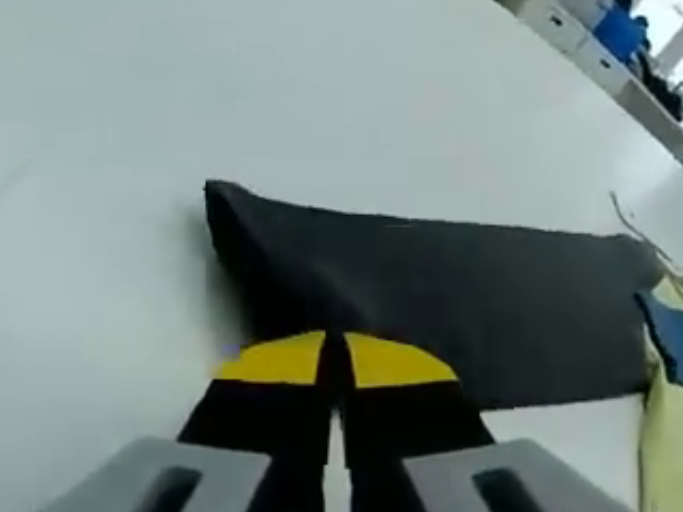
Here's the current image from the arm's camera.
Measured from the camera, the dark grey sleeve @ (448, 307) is 230mm away.
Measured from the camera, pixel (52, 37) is 199mm away.
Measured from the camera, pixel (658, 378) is 291mm away.
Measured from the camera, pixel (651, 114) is 2305mm away.
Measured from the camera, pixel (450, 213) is 293mm away.
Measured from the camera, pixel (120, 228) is 173mm away.
